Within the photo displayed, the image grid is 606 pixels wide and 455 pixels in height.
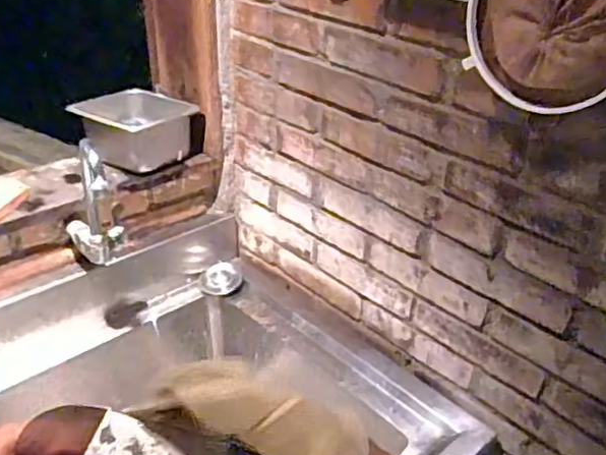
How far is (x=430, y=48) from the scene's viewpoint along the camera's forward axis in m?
0.729

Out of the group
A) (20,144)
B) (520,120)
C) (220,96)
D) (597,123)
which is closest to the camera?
(597,123)

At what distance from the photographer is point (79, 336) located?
1035mm

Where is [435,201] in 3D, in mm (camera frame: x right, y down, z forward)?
(184, -36, 800)

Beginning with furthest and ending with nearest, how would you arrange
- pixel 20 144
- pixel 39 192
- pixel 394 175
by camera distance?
1. pixel 20 144
2. pixel 39 192
3. pixel 394 175

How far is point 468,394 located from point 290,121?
1.687ft

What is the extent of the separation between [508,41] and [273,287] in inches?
26.65

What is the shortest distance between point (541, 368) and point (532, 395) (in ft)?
0.160

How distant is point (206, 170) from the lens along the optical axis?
1117 mm

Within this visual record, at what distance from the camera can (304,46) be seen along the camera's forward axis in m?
0.895

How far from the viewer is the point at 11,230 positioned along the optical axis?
3.036 feet

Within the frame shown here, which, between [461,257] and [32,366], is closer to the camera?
[461,257]

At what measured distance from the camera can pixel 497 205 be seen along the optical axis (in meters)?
0.725

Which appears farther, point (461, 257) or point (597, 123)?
point (461, 257)

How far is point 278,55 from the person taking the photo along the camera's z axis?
0.948m

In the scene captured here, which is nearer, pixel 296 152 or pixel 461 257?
pixel 461 257

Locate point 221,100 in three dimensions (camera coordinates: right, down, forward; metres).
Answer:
(-0.139, -0.222, 1.067)

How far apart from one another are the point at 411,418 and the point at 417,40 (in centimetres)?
53.4

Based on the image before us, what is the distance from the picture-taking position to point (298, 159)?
99.4cm

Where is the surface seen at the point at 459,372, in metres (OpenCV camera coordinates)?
(0.237, 0.217, 0.866)

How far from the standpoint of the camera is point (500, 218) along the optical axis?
72.8 centimetres

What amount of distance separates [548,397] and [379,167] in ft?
1.289

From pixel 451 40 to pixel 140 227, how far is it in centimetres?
64.7
